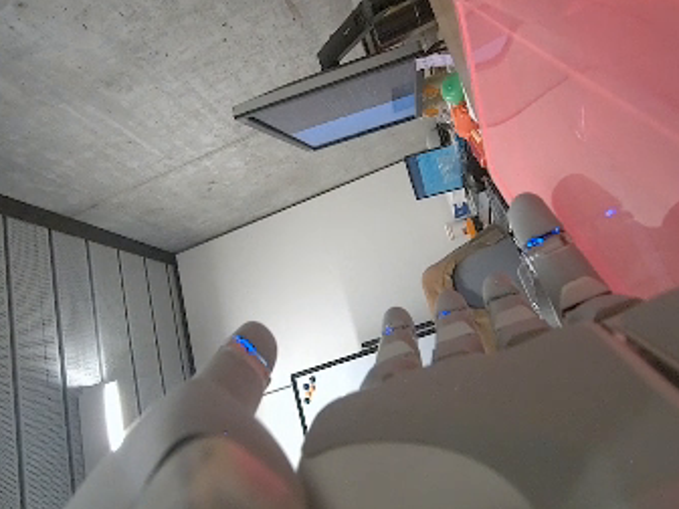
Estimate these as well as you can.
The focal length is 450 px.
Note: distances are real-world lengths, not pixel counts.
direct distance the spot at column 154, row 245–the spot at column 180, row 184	0.68 meters
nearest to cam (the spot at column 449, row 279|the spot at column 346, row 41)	The spot at column 346, row 41
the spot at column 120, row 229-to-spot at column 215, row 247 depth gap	0.44 meters
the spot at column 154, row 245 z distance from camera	2.56 meters
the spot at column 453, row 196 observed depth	2.24 meters
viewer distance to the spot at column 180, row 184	2.03 meters
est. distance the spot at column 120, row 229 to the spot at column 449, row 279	1.65 meters
